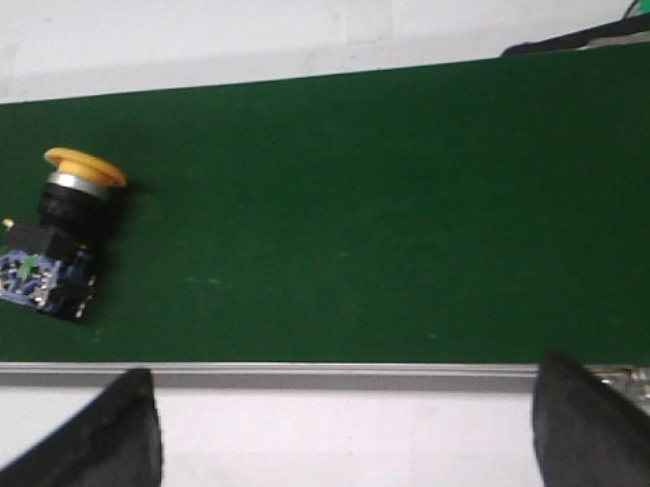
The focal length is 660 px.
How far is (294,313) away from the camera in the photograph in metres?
0.296

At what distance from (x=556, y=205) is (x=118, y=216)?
8.29 inches

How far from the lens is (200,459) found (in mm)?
352

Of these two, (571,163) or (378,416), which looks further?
(378,416)

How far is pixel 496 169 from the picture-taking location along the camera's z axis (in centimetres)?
29.9

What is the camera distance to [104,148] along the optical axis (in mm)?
354

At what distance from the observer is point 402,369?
28.5cm

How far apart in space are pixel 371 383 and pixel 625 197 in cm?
15.4

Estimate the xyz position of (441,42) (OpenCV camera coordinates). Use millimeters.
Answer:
(73, -126, 411)

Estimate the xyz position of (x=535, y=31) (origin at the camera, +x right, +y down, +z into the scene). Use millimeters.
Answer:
(127, -128, 397)

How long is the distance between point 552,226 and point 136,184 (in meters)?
0.204

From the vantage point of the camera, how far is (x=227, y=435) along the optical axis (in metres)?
0.353

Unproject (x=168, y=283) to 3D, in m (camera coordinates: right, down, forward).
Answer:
(-0.074, 0.019, 0.316)

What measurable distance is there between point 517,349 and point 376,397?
0.098m

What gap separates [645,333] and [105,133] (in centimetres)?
27.9

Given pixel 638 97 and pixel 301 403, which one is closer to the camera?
pixel 638 97

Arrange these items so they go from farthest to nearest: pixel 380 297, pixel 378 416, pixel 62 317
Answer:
pixel 378 416
pixel 62 317
pixel 380 297

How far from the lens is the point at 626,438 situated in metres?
0.084

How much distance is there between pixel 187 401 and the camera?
36.6 centimetres

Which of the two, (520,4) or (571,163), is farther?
(520,4)

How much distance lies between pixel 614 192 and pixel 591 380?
0.673ft

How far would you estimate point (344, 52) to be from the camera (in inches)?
16.73

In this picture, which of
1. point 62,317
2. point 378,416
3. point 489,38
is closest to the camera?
point 62,317
